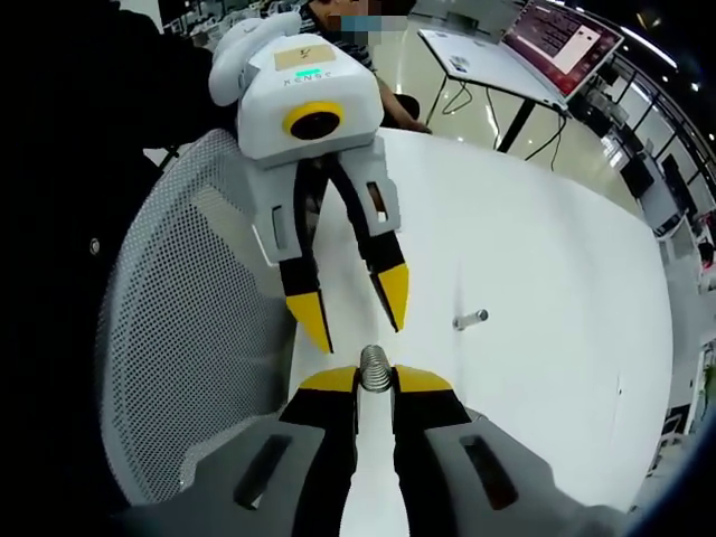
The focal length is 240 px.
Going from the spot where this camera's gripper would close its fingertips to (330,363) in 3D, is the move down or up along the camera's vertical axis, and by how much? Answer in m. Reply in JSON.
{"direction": "down", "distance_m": 0.038}

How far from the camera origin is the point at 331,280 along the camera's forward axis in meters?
0.27

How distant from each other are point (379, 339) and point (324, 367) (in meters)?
0.07

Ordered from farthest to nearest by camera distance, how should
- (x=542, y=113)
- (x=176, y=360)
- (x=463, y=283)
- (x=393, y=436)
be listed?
(x=542, y=113)
(x=463, y=283)
(x=393, y=436)
(x=176, y=360)

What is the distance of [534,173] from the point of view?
0.37 m

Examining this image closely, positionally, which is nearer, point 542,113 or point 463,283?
point 463,283

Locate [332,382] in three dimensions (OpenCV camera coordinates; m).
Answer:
(-0.014, 0.049, 0.092)

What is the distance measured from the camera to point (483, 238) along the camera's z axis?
0.30 metres

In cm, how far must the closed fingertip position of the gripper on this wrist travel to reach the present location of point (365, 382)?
1.3

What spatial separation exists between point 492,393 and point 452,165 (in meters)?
0.34

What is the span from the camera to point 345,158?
131 mm

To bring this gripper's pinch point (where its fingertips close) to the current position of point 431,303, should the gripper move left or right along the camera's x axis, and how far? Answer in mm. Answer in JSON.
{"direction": "right", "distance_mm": 69}

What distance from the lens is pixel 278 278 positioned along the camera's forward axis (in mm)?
250

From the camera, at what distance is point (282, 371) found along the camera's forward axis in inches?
9.68

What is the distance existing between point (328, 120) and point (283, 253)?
8.0 centimetres

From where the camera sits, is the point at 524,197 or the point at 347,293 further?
the point at 524,197

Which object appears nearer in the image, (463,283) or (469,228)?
(463,283)

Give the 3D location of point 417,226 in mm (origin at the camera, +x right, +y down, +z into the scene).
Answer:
(66, -51, 298)

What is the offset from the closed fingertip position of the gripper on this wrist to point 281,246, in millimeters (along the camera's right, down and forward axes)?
(-54, -73, 8)

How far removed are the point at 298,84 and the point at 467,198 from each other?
31.2 centimetres

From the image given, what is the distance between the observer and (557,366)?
22.8 centimetres

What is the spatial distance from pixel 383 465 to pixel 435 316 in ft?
0.59

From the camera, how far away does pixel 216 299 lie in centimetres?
17.7

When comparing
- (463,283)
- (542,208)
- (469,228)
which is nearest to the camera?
(463,283)

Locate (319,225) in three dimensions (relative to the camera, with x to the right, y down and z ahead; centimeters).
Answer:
(-6.0, -5.2, 29.3)

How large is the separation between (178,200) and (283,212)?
93 millimetres

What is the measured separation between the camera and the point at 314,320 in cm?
14.3
